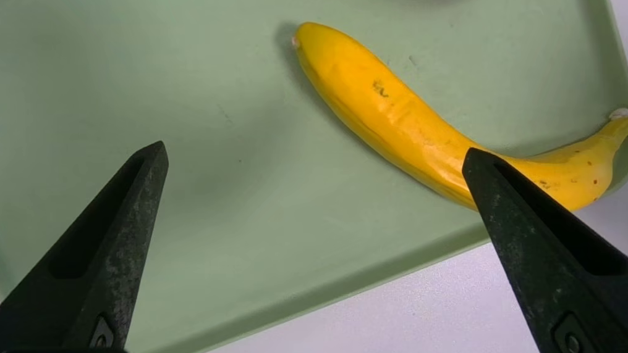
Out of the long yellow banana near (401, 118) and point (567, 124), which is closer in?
The long yellow banana near (401, 118) is closer to the camera.
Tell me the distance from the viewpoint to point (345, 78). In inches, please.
It's 7.7 inches away.
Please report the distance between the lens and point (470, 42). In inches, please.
Roughly 9.2 inches from the viewpoint.
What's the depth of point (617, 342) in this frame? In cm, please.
7.1 centimeters or so.
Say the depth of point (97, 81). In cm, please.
Approximately 21.3 centimeters.
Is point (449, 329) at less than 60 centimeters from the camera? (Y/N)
Y
